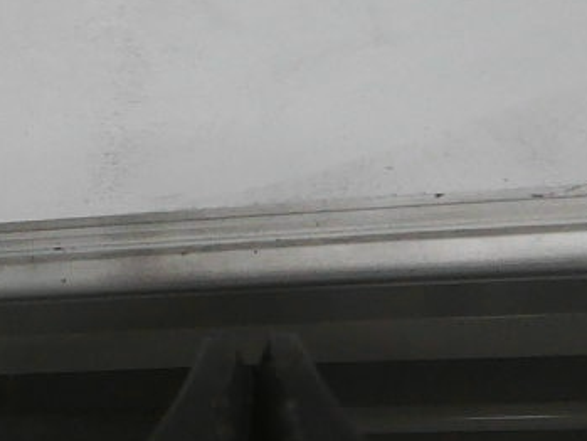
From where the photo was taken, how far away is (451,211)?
208 millimetres

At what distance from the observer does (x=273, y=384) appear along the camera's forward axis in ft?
0.321

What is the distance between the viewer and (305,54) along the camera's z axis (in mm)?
212

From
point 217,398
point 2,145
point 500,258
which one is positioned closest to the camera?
point 217,398

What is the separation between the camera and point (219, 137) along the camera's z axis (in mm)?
215

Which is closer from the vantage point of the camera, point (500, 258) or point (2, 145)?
point (500, 258)

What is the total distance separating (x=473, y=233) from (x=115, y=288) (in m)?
0.091

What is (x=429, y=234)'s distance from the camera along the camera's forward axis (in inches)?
8.13

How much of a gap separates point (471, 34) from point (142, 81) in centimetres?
8.6

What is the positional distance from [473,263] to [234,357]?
111 mm

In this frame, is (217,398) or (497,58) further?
(497,58)

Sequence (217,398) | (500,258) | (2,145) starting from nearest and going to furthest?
(217,398), (500,258), (2,145)

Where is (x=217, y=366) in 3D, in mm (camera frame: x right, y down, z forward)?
(-9, 17, 101)

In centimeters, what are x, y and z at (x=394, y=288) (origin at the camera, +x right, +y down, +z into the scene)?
(2.5, 1.7, 20.6)

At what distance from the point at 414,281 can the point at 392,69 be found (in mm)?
53

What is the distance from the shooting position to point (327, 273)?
8.14 inches

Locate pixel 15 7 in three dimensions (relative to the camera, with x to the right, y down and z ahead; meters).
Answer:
(-0.076, -0.058, 0.222)

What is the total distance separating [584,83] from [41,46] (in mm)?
141

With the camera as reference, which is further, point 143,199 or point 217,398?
point 143,199

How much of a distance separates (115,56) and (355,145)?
0.226 feet

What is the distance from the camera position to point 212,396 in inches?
3.68

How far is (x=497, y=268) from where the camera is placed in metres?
0.202

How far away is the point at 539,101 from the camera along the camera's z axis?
0.206 m
